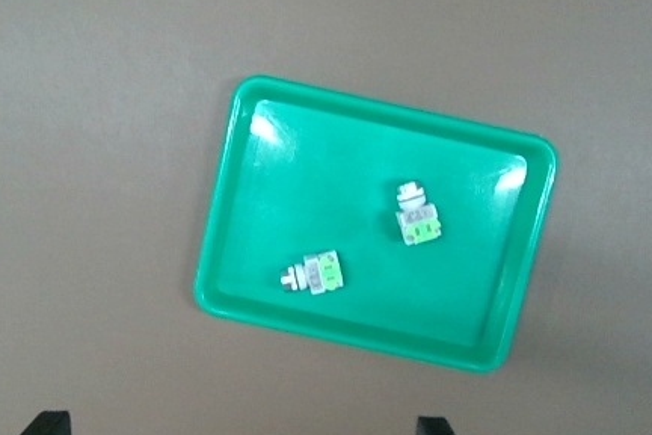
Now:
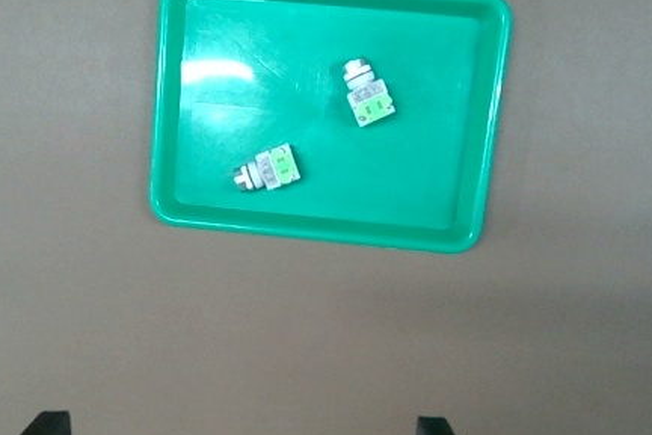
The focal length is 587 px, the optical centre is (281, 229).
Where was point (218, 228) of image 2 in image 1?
[258, 324]
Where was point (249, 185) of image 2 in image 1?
[294, 286]
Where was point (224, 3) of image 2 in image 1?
[290, 111]
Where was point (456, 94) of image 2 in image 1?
[497, 223]
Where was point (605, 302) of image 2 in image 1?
[612, 431]
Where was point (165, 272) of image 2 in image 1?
[197, 358]
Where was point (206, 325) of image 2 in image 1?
[230, 413]
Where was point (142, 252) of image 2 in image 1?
[177, 336]
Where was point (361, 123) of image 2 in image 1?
[408, 241]
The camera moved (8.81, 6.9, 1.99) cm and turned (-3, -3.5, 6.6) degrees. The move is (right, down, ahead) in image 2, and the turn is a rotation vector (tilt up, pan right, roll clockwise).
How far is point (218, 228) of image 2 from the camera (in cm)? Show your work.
Match in image 1: (258, 324)
Lens distortion: small
Without the rotation = (258, 324) rotated by (3, 3.5, -6.6) degrees = (303, 293)
Parallax in x = 303 - 218 = 85 px
Pixels from centre = 303 - 281 = 22 px
Depth = (focal length × move right - pixels from centre × move ahead) / parallax = (587 × 8.81 - 22 × 1.99) / 85 = (5171.47 - 43.78) / 85 = 5127.69 / 85 = 60.3 cm
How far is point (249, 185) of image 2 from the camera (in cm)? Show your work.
Match in image 1: (294, 286)
Lens distortion: small
Without the rotation = (294, 286) rotated by (3, 3.5, -6.6) degrees = (334, 251)
Parallax in x = 334 - 249 = 85 px
Pixels from centre = 334 - 281 = 53 px
Depth = (focal length × move right - pixels from centre × move ahead) / parallax = (587 × 8.81 - 53 × 1.99) / 85 = (5171.47 - 105.47) / 85 = 5066 / 85 = 59.6 cm
